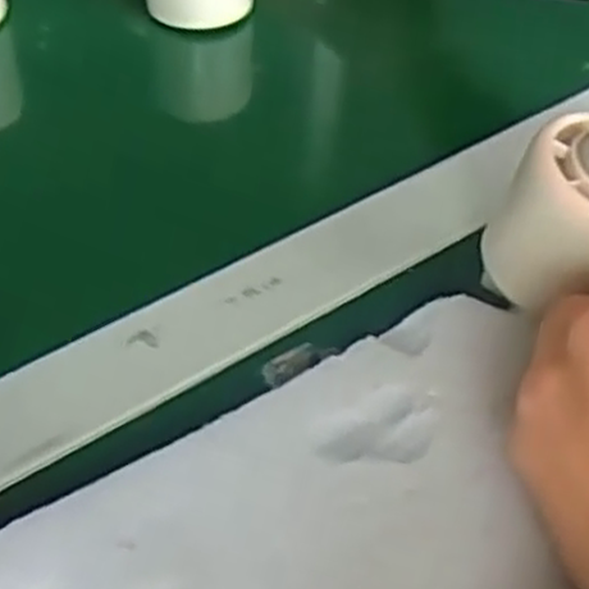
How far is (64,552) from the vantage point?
257 millimetres

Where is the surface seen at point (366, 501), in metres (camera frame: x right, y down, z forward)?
(0.022, 0.064, 0.281)

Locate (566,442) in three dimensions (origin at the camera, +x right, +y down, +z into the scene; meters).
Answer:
(0.073, 0.040, 0.245)

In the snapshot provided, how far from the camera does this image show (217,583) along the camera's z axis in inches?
10.14

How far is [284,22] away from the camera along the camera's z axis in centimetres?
62.7

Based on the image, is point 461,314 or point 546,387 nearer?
point 546,387

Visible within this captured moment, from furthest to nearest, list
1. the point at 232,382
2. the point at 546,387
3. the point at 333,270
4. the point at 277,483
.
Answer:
the point at 333,270
the point at 232,382
the point at 277,483
the point at 546,387

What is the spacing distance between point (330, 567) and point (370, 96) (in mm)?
429

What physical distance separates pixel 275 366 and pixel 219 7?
0.229m

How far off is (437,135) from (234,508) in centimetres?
40.5

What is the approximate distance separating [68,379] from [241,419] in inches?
2.61

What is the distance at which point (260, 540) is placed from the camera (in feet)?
0.883

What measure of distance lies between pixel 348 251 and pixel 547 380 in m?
0.133

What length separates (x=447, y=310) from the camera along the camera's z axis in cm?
33.4

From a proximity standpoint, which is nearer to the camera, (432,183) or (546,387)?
(546,387)

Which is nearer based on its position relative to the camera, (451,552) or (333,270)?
(451,552)

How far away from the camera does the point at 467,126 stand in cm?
60.3

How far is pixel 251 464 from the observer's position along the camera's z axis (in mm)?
285

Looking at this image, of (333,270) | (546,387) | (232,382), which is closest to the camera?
(546,387)

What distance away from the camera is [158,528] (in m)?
0.268

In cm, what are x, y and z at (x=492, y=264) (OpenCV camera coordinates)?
(7.3, -1.1, 33.9)

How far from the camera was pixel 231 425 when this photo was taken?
29.5 cm

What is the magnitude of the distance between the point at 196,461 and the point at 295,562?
0.145 ft
